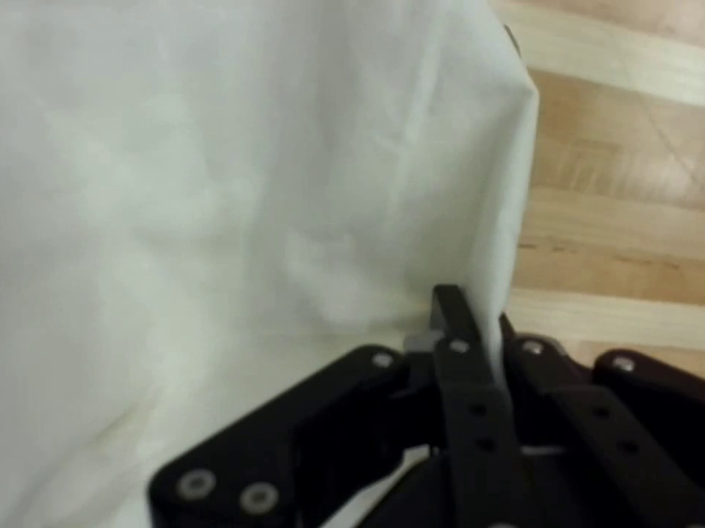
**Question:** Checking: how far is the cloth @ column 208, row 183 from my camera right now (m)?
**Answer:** 0.215

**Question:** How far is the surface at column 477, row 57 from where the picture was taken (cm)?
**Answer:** 18.8

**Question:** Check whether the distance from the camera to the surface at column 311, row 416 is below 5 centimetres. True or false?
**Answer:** false

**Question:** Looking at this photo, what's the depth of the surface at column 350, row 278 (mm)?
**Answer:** 213

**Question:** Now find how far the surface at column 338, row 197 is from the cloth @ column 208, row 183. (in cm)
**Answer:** 5.3

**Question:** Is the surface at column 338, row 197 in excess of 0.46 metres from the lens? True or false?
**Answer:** false

